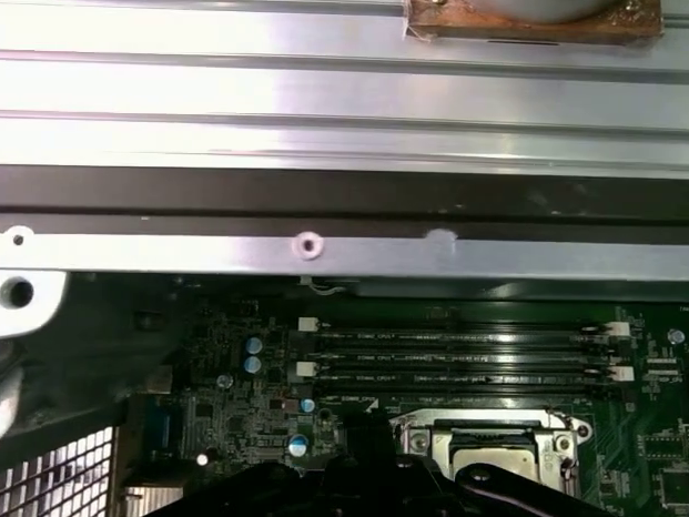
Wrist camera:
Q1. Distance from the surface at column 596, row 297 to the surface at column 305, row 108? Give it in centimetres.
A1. Around 19.0cm, point to point.

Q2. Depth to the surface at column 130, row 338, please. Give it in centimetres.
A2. That's 13.0cm.

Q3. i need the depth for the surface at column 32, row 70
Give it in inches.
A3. Estimated at 10.4in.

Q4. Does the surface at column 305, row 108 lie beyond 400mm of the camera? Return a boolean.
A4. False

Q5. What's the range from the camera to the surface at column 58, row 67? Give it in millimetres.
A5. Somewhere near 264mm.

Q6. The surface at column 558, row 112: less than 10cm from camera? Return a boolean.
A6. False

